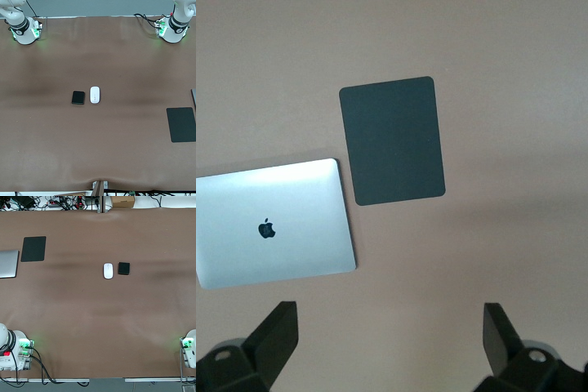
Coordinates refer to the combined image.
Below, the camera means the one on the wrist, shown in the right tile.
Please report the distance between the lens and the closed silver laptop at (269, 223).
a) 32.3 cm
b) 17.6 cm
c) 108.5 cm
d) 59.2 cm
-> d
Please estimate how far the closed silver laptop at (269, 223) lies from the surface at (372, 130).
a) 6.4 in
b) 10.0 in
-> b
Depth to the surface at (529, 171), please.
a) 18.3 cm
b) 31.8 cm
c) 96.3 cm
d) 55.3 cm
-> d
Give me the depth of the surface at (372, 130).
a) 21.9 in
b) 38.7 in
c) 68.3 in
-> a
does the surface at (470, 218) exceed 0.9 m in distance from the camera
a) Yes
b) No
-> b
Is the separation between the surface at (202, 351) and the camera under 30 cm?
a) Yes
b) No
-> b
